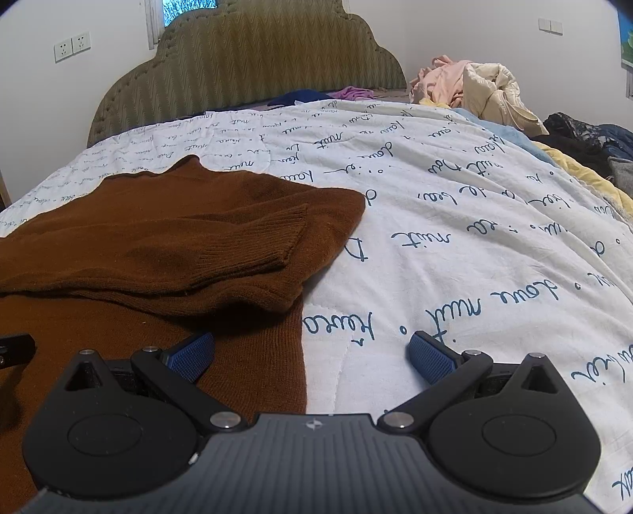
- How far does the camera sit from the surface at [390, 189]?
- 10.0 inches
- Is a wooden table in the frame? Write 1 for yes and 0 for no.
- 0
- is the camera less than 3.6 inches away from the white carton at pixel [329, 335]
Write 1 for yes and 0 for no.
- white carton not found
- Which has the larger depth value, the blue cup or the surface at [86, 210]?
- no blue cup in view
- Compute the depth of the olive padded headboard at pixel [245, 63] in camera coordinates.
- 46.7 inches
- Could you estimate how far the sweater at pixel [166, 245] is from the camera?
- 7.2 inches
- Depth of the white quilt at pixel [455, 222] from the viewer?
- 7.9 inches
